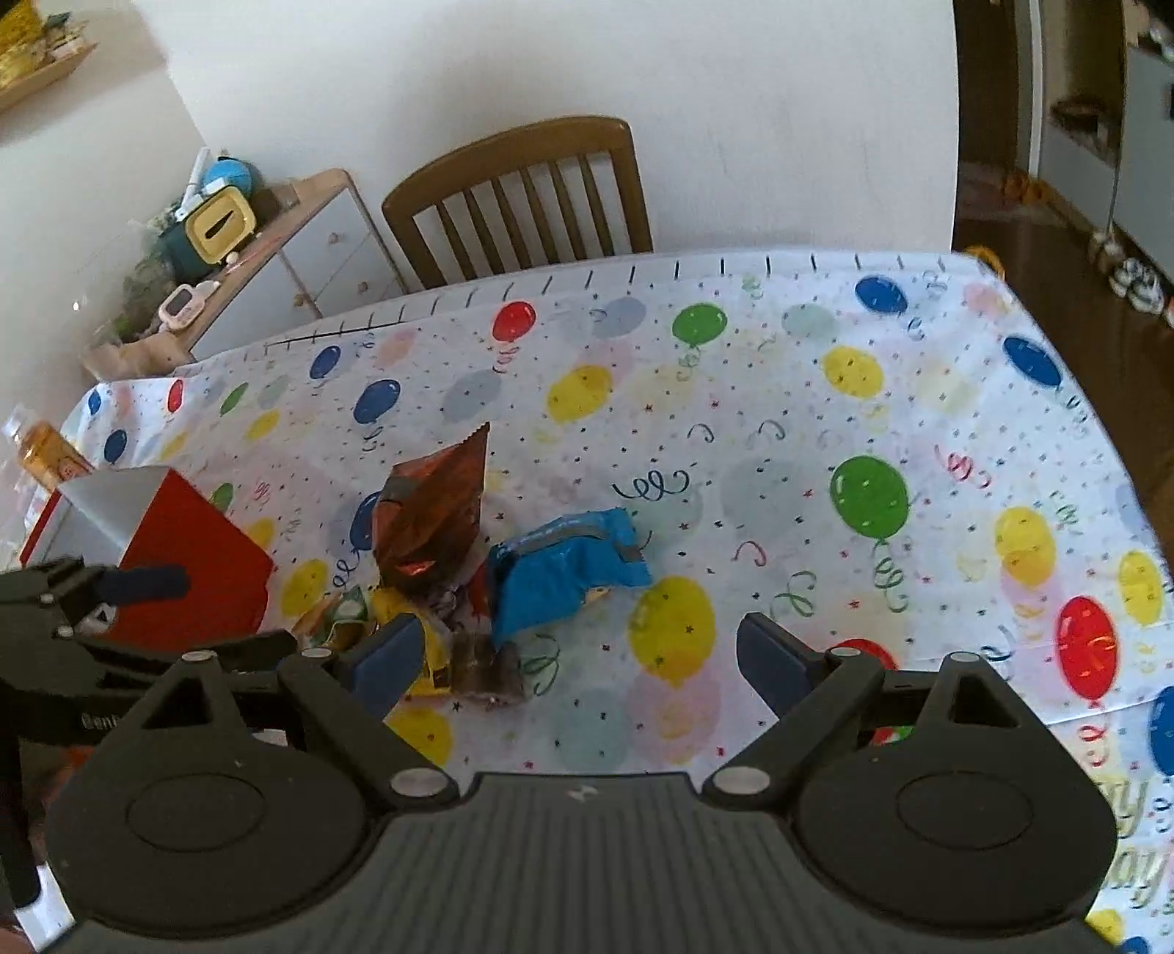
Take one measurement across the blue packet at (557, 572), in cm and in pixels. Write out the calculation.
True size ≈ 4.0 cm
Edges: (540, 528), (574, 612)
Apparent size = √((574 - 540)² + (612 - 528)²) = 91 px
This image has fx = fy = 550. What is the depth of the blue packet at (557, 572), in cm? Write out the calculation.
Depth = focal length · true size / apparent size = 550 · 4.0 / 91 = 24.2 cm
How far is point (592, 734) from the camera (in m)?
0.219
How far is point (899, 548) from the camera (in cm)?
22.9
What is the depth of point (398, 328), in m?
0.479
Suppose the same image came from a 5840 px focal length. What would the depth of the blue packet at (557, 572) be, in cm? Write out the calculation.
Depth = focal length · true size / apparent size = 5840 · 4.0 / 91 = 256.7 cm
